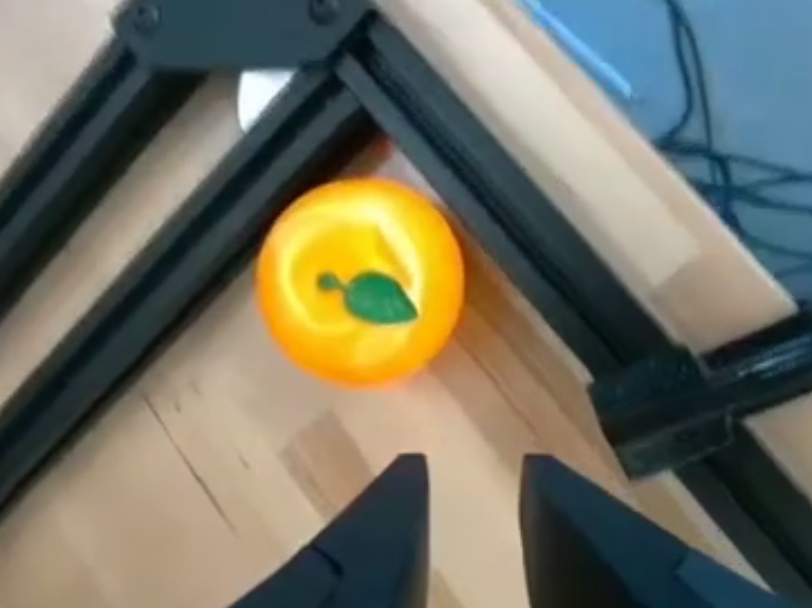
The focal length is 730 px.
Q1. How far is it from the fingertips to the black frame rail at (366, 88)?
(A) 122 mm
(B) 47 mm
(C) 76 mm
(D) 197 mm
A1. A

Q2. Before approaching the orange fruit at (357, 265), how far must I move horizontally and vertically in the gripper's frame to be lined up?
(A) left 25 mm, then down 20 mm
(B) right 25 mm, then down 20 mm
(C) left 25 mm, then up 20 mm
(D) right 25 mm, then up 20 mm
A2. C

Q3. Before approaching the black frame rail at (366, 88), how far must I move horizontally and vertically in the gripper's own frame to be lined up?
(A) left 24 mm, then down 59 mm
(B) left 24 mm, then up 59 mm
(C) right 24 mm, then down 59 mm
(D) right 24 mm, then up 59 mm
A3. B

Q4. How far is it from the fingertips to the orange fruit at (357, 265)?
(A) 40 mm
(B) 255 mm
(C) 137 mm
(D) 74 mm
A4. D

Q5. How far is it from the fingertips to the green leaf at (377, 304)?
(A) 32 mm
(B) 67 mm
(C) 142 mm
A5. B

